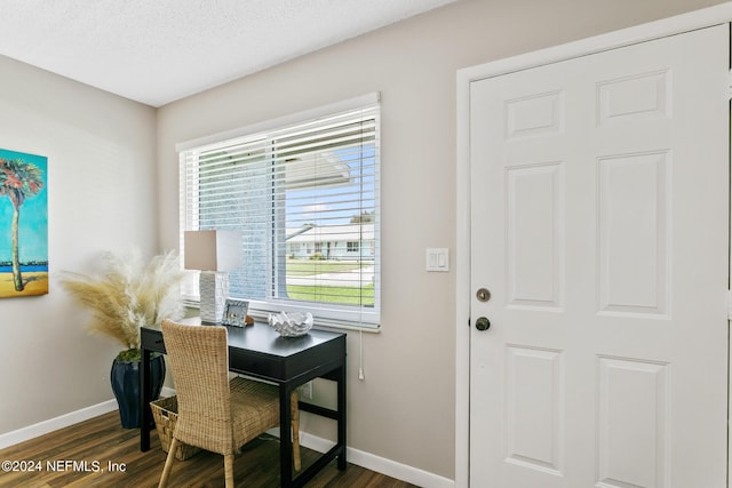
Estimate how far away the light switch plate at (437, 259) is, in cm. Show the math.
Opposite edges: (437, 248), (437, 272)
Physical span: about 12.1 cm
Span in the image = 272 - 248 = 24 px
Focal length: about 400 px
Depth = focal length * physical span / span in the image = 400 * 12.1 / 24 = 201.7 cm
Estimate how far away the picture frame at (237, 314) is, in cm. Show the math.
Opposite edges: (237, 299), (233, 326)
Physical span: about 17.5 cm
Span in the image = sqrt((237 - 233)^2 + (326 - 299)^2) = 27 px
Depth = focal length * physical span / span in the image = 400 * 17.5 / 27 = 259.3 cm
